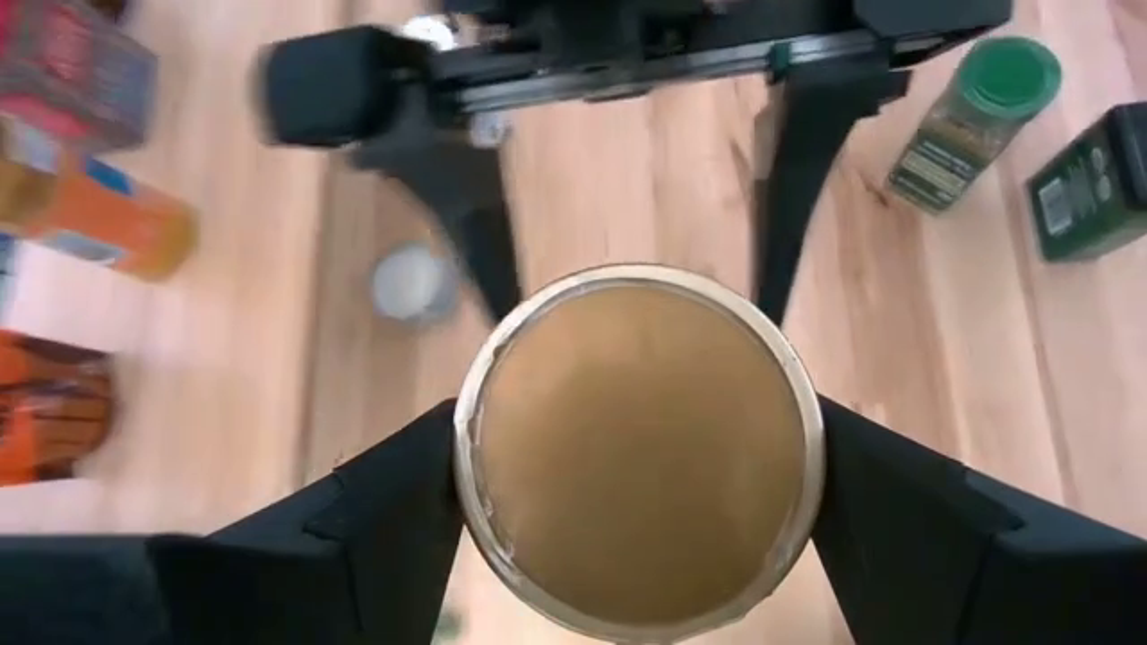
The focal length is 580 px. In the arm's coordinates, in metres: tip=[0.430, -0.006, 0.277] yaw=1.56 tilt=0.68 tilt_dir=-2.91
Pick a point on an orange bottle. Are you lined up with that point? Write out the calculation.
Orange bottle: pixel (77, 206)
Spot straight below the gripper: (631, 429)
Error right in the image ≈ -0.244 m
Error up in the image ≈ 0.111 m
Image right, in the arm's axes = (cos(yaw), sin(yaw)) = (cos(1.56), sin(1.56)) = (0.011, 1.000)
Image up, in the arm's axes = (-sin(yaw), cos(yaw)) = (-1.000, 0.011)
Move = error right × image right + error up × image up = -0.244 × (0.011, 1.000) + 0.111 × (-1.000, 0.011) = (-0.114, -0.243) m
Goal = tip + move = (0.430, -0.006) + (-0.114, -0.243) = (0.316, -0.249) m
Distance to move = √((-0.114)² + (-0.243)²) = 0.268 m
Lined up (within 0.02 m)? 0.268 ≥ 0.02, so no
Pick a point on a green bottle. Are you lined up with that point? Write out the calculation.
Green bottle: pixel (1000, 90)
Spot straight below the gripper: (631, 429)
Error right in the image ≈ 0.168 m
Error up in the image ≈ 0.180 m
Image right, in the arm's axes = (cos(yaw), sin(yaw)) = (cos(1.56), sin(1.56)) = (0.011, 1.000)
Image up, in the arm's axes = (-sin(yaw), cos(yaw)) = (-1.000, 0.011)
Move = error right × image right + error up × image up = 0.168 × (0.011, 1.000) + 0.180 × (-1.000, 0.011) = (-0.178, 0.170) m
Goal = tip + move = (0.430, -0.006) + (-0.178, 0.170) = (0.252, 0.164) m
Distance to move = √((-0.178)² + 0.170²) = 0.246 m
Lined up (within 0.02 m)? 0.246 ≥ 0.02, so no
